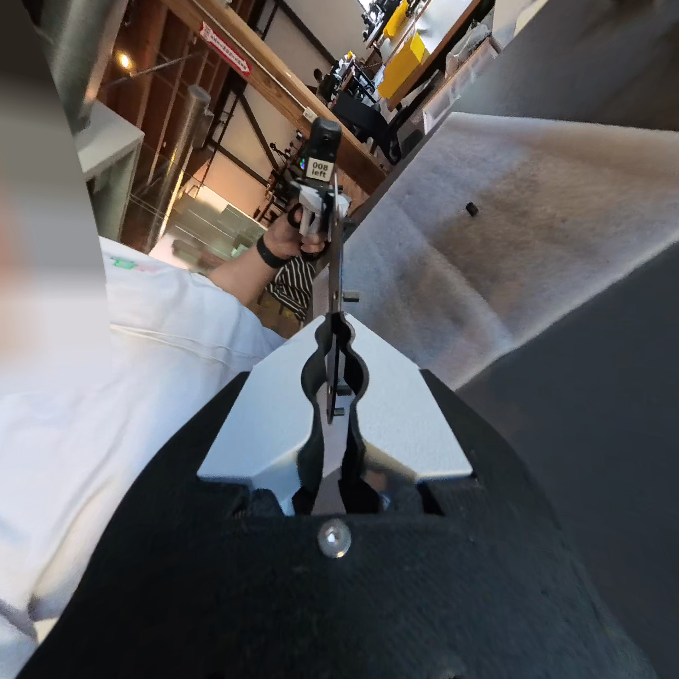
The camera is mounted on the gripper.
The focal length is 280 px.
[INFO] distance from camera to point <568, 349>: 13.2cm.
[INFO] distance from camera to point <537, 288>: 15.4cm.
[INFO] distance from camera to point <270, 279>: 52.0cm.
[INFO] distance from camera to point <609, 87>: 17.9cm.
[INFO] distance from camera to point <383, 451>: 6.9cm.
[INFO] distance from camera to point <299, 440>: 7.2cm.
